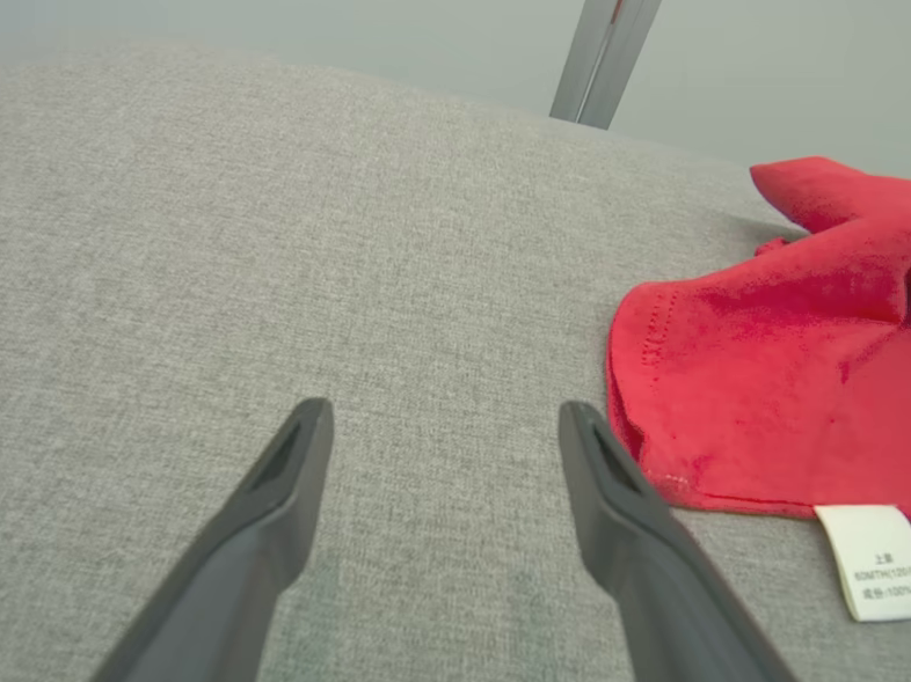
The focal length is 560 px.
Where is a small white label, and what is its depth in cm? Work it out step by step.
Position in the image: (881, 562)
Endpoints: (861, 504), (897, 619)
Apparent size = sqrt((897 - 861)^2 + (619 - 504)^2) = 121 px
Physical size: about 3.1 cm
Distance from the camera = focal length * physical size / apparent size = 560 * 3.1 / 121 = 14.3 cm
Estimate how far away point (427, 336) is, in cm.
18.6
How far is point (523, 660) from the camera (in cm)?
12.7
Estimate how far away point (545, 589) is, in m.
0.14
